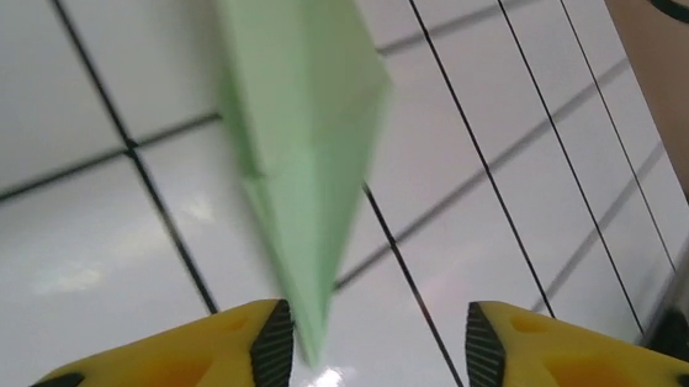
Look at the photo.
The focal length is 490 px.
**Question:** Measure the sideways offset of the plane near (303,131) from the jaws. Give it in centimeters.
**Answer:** 3.7cm to the left.

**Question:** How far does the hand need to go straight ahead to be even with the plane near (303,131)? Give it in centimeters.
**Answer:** Around 15.8cm.

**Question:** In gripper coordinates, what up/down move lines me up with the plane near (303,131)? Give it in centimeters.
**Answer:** 3.2cm down.

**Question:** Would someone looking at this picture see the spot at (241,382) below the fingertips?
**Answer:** Yes.

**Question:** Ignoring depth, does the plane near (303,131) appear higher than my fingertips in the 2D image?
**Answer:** Yes.

